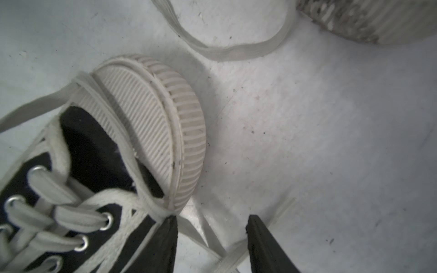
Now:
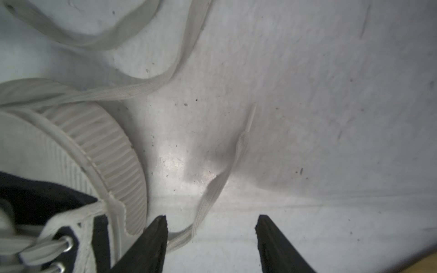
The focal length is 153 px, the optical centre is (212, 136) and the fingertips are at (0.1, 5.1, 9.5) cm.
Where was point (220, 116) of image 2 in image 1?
[278, 155]
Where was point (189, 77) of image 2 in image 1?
[266, 112]
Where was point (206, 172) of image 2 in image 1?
[241, 200]
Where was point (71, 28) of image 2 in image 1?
[189, 31]
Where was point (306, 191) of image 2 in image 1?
[329, 264]
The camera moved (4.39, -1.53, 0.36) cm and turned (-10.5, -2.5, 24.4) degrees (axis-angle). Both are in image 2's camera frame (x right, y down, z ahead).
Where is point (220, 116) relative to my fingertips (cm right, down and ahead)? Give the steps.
Match in image 1: (278, 155)
Lens distortion: small
Without the rotation = (278, 155) rotated by (10.5, 2.5, -24.4) degrees = (283, 96)
Shift in x = 283 - 220 = 63 px
Pixels from centre = 283 - 212 = 71 px
Depth = (focal length * move right - pixels from centre * move ahead) / shift = (153 * 4.39 - 71 * 0.36) / 63 = (671.67 - 25.56) / 63 = 646.11 / 63 = 10.3 cm
Right of the camera = (x - centre x) * depth / focal length = (220 - 212) * 10.3 / 153 = 0.5 cm
Down from the camera = (y - centre y) * depth / focal length = (116 - 136) * 10.3 / 153 = -1.3 cm
Offset = (right, down, depth) - fingertips = (0.5, -1.3, 10.3) - (0.1, 5.1, 9.5) = (0.4, -6.4, 0.8) cm
Is that point where the fingertips would close? no
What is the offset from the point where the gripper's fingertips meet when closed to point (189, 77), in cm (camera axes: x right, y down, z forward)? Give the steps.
Match in image 1: (266, 112)
Lens distortion: small
Without the rotation = (266, 112) rotated by (10.5, 2.5, -24.4) degrees = (255, 59)
Shift in x = 255 - 189 = 66 px
Pixels from centre = 255 - 212 = 43 px
Depth = (focal length * move right - pixels from centre * move ahead) / shift = (153 * 4.39 - 43 * 0.36) / 66 = (671.67 - 15.48) / 66 = 656.19 / 66 = 9.9 cm
Right of the camera ≈ -1.5 cm
Down from the camera ≈ -3.5 cm
Offset = (right, down, depth) - fingertips = (-1.5, -3.5, 9.9) - (0.1, 5.1, 9.5) = (-1.6, -8.6, 0.4) cm
Is that point where the fingertips would close? no
